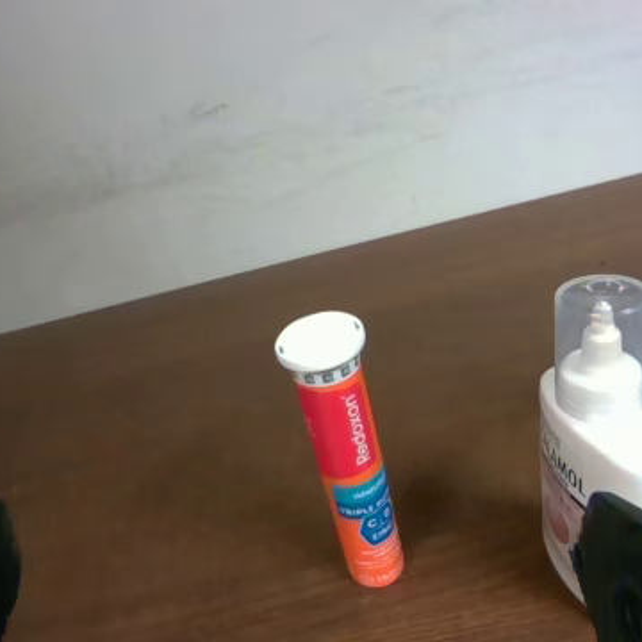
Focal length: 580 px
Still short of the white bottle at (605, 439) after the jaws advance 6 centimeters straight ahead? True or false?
True
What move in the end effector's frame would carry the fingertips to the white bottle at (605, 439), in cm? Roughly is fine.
11 to the right, 5 down and 9 forward
